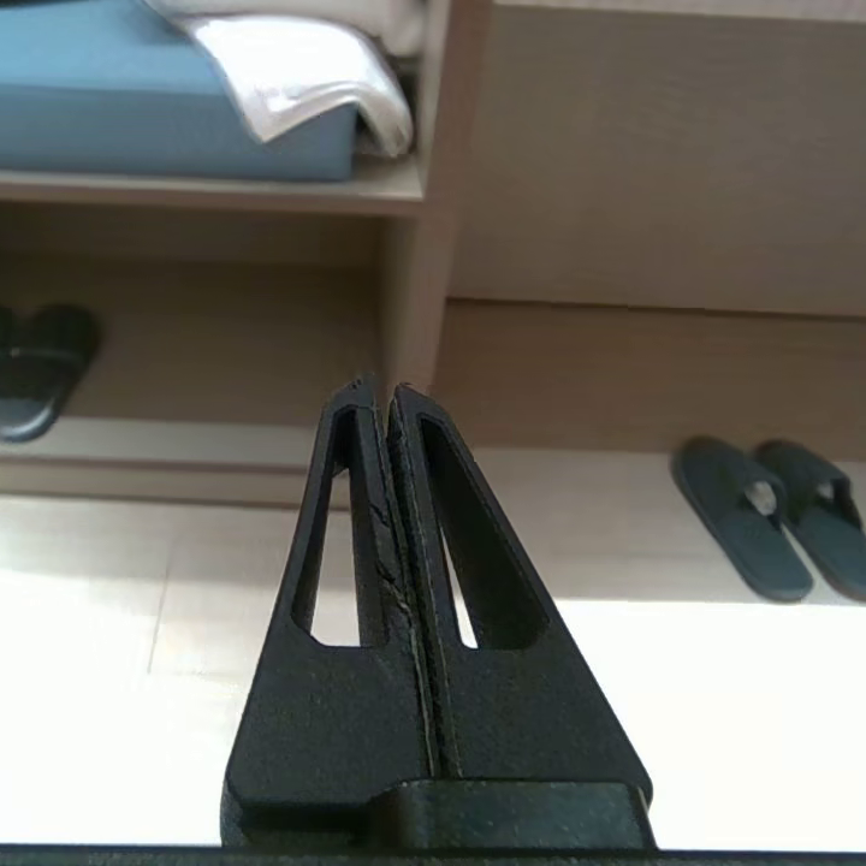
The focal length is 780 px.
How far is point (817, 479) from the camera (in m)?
1.012
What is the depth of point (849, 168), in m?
1.228
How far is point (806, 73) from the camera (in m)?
1.144
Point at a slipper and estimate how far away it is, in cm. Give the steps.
Pixel: (734, 491)
Opposite edges: (695, 437), (807, 593)
Span in pixels = sqrt((807 - 695)^2 + (593 - 437)^2) = 192 px
True span ≈ 25.2 cm
Depth = focal length * true span / span in pixels = 780 * 25.2 / 192 = 102.4 cm
